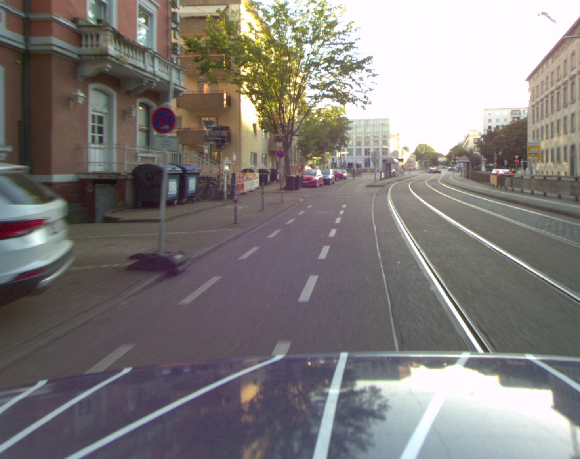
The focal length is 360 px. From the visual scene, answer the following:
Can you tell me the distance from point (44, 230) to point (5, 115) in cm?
887

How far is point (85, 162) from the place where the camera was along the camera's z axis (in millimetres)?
12437

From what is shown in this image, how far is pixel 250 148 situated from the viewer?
99.5ft

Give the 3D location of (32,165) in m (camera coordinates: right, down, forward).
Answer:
(-7.11, -1.91, 11.32)

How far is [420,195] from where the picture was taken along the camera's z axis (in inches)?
755

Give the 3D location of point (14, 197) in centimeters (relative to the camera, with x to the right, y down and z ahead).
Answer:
(-272, -37, 412)

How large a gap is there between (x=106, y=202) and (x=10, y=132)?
3.09m

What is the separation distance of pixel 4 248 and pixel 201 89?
27.8 metres

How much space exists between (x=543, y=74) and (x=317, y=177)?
55376 millimetres

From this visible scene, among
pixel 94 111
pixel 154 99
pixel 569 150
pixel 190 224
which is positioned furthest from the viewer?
pixel 569 150

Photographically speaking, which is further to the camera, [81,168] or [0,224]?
[81,168]

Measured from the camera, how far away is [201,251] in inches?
300

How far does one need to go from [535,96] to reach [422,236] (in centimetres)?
7462

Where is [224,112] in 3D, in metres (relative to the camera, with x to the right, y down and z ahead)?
(-4.92, -9.26, 28.39)

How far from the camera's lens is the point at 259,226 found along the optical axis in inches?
416

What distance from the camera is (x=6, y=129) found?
10724 millimetres

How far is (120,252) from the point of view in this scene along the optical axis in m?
7.58

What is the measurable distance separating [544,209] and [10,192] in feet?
44.8

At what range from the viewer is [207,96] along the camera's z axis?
2691cm

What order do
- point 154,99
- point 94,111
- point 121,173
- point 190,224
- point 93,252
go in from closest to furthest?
point 93,252, point 190,224, point 94,111, point 121,173, point 154,99

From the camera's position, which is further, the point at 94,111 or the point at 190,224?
the point at 94,111

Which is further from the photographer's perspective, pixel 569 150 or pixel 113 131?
pixel 569 150

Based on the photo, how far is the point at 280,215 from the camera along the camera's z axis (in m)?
12.9
